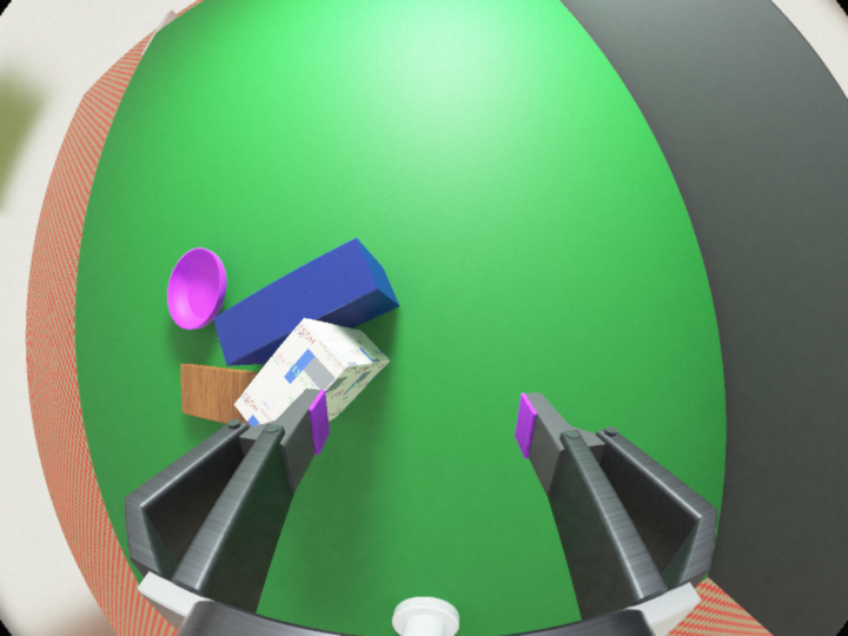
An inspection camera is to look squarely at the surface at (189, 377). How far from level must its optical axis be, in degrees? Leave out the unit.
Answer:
90
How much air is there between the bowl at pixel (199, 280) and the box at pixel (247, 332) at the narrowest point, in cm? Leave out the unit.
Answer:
6.7
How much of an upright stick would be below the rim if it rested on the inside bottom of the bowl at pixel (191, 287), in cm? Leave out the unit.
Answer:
2.8
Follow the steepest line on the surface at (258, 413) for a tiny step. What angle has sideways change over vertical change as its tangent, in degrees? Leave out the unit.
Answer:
90
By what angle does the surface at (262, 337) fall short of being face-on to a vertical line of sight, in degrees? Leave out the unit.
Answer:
1
